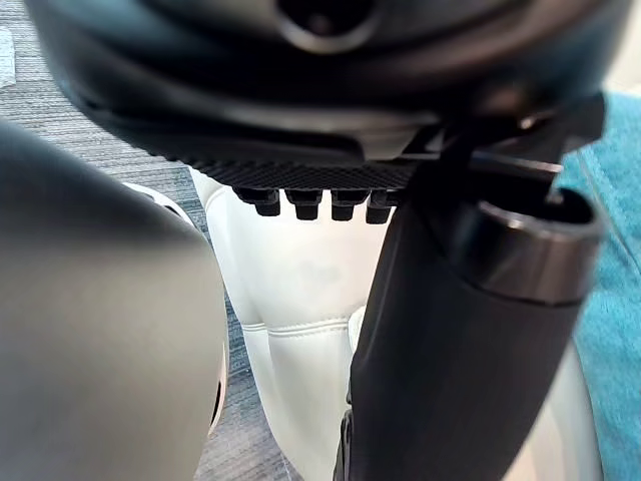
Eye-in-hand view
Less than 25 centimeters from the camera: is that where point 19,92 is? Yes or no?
no
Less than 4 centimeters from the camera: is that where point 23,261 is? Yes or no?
no
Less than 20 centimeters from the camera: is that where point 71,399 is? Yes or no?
yes
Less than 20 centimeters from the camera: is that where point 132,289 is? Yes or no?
yes
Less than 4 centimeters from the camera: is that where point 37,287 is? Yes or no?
no
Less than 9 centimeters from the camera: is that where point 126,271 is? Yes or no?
no
